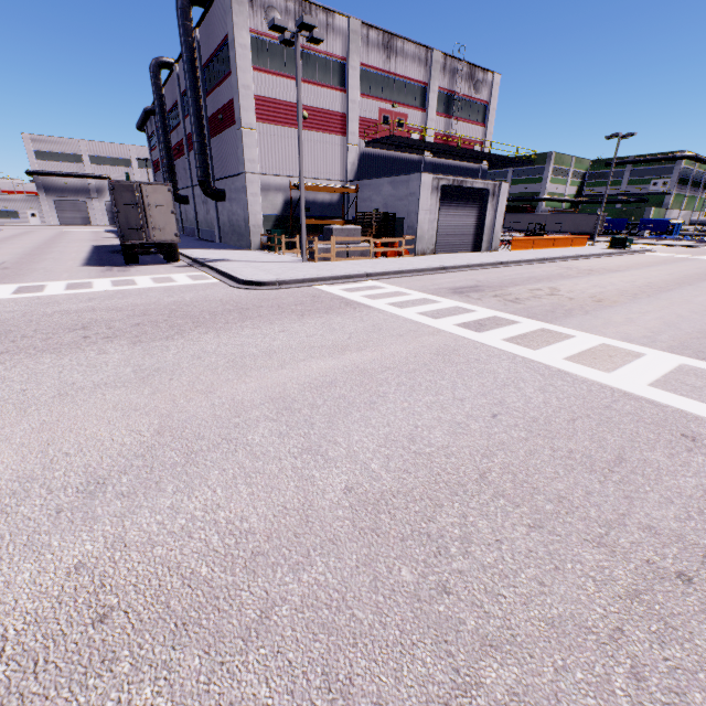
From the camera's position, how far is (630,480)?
3.77m

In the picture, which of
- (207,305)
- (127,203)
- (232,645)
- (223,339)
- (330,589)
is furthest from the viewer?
(127,203)

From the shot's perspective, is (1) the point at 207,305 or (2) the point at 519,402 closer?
(2) the point at 519,402

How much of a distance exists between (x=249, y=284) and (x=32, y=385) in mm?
8508

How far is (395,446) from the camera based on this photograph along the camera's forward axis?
4.26 m

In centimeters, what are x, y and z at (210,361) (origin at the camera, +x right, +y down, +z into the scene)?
(-268, 16, 662)

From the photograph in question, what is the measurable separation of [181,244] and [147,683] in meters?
31.5

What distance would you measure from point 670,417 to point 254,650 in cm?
591

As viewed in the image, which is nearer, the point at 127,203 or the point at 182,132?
the point at 127,203

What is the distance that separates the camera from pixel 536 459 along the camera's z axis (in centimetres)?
407

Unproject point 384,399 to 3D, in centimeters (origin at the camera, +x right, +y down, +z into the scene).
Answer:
(48, 71, 534)

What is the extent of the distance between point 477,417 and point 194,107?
29763mm

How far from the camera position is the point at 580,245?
35000 mm

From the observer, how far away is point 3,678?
6.80 ft

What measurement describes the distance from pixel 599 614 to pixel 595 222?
62767mm

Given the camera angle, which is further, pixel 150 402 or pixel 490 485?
pixel 150 402

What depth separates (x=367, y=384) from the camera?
19.1ft

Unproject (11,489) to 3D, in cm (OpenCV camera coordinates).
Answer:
(-337, 135, 349)

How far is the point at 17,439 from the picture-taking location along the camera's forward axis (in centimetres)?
425

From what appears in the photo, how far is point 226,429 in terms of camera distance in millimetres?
4523

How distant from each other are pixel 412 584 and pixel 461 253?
26066 mm

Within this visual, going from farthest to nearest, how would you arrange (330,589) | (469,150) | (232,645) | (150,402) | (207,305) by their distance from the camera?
(469,150) → (207,305) → (150,402) → (330,589) → (232,645)

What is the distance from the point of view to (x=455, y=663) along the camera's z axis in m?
2.19
